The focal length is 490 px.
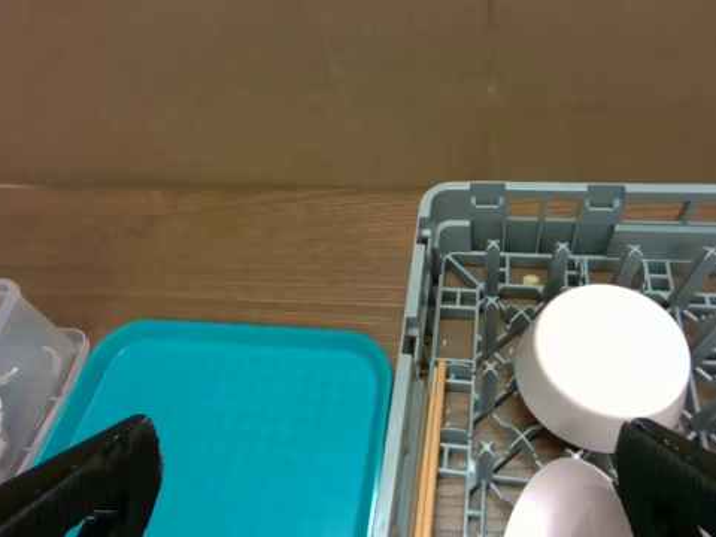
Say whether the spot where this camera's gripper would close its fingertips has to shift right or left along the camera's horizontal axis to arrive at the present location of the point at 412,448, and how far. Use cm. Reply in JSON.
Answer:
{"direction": "right", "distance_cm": 3.2}

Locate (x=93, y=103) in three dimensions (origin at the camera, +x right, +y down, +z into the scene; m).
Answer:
(-0.294, -0.184, 0.553)

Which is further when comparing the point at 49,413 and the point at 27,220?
the point at 27,220

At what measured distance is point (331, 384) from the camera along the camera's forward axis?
1.420 feet

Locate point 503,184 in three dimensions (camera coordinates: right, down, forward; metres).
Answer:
(0.122, -0.071, 0.399)

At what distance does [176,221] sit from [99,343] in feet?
0.58

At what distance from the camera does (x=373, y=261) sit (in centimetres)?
51.0

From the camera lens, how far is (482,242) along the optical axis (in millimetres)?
457

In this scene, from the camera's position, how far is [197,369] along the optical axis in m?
0.47

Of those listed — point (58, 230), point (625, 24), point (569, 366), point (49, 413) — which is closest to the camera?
point (569, 366)

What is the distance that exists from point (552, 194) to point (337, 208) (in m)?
0.26

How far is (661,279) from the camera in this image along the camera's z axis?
410 mm

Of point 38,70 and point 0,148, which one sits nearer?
point 38,70

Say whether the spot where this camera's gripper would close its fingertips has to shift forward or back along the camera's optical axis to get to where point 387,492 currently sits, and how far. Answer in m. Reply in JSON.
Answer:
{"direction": "forward", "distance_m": 0.184}

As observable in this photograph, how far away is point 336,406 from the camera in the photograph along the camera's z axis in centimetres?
42.0

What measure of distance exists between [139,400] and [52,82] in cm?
35.6

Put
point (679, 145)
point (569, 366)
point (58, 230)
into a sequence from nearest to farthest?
point (569, 366) < point (679, 145) < point (58, 230)

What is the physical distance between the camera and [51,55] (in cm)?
51.1

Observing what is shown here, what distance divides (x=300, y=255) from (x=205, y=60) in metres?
0.21

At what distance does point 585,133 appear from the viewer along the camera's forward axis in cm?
44.6

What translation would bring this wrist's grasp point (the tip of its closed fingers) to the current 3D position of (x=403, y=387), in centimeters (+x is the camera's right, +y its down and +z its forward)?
(2.4, 4.3, 21.9)

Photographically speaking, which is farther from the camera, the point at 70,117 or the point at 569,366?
the point at 70,117

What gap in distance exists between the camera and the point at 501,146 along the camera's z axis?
48.1cm

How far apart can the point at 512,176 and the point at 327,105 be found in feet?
0.68

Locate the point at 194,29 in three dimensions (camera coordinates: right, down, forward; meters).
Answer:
(-0.148, -0.218, 0.447)

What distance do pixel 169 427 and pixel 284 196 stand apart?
287 mm

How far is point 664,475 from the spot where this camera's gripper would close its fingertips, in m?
0.05
